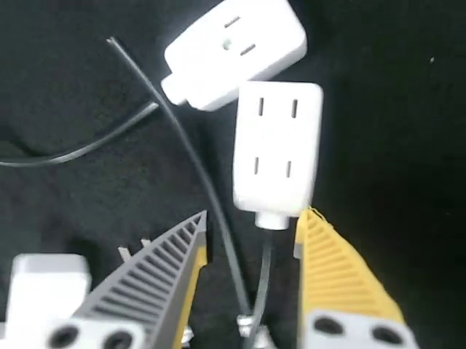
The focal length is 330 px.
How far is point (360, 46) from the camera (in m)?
0.130
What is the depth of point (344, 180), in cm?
13.7
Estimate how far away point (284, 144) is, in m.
0.119
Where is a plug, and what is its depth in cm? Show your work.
Position in the image: (245, 40)
Endpoints: (206, 14), (246, 80)
Apparent span = √((246 − 206)² + (80 − 14)²) = 77 px
Real span ≈ 2.9 cm
Depth = focal length × real span ÷ apparent span = 330 × 2.9 ÷ 77 = 12.4 cm
